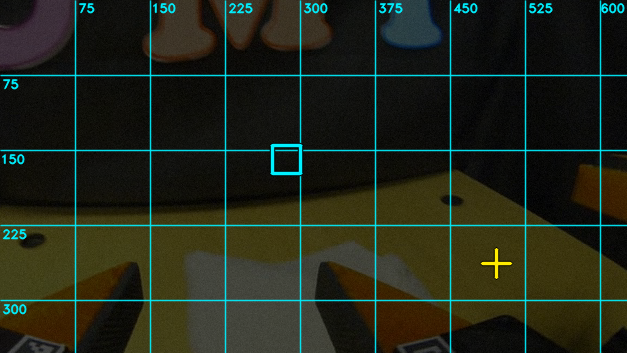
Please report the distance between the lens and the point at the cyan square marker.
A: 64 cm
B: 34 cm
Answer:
A: 64 cm
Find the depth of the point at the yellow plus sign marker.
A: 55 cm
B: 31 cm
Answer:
A: 55 cm
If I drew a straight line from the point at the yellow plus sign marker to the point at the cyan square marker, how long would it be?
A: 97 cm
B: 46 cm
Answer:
B: 46 cm
